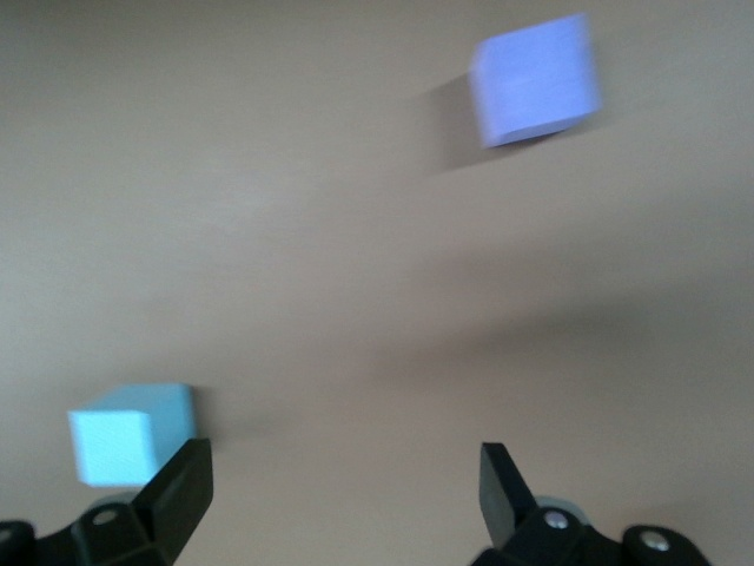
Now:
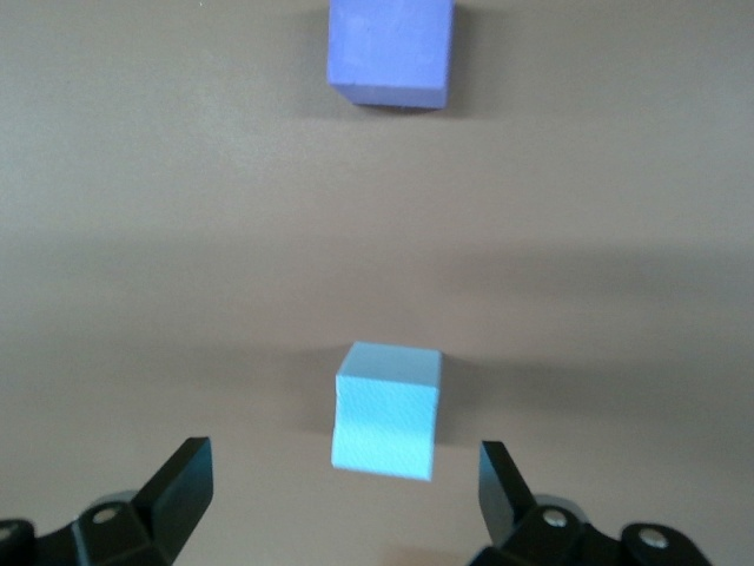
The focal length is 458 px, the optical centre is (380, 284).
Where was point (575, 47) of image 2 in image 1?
[655, 55]
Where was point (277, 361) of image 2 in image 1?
[473, 380]
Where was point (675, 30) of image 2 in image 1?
[731, 19]
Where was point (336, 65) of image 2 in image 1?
[498, 121]
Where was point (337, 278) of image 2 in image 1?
[509, 293]
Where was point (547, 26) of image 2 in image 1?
[628, 46]
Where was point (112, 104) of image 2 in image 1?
[283, 206]
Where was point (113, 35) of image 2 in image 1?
[274, 152]
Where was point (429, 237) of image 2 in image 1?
[578, 235]
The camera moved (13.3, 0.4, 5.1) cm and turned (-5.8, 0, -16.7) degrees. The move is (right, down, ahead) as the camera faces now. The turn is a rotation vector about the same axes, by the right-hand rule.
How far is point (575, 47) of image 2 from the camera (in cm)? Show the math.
In image 1: (655, 55)
Lens distortion: small
Corrected for the turn = (655, 55) rotated by (5.8, 0, 16.7) degrees = (732, 90)
Disparity in x = 732 − 575 = 157 px
Pixels from centre = 732 − 380 = 352 px
Depth = (focal length × move right − pixels from centre × move ahead) / disparity = (458 × 13.3 − 352 × 5.1) / 157 = (6091.4 − 1795.2) / 157 = 4296.2 / 157 = 27.4 cm
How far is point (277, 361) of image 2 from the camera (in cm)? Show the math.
In image 1: (473, 380)
Lens distortion: small
Corrected for the turn = (473, 380) rotated by (5.8, 0, 16.7) degrees = (447, 355)
Disparity in x = 447 − 277 = 170 px
Pixels from centre = 447 − 380 = 67 px
Depth = (focal length × move right − pixels from centre × move ahead) / disparity = (458 × 13.3 − 67 × 5.1) / 170 = (6091.4 − 341.7) / 170 = 5749.7 / 170 = 33.8 cm
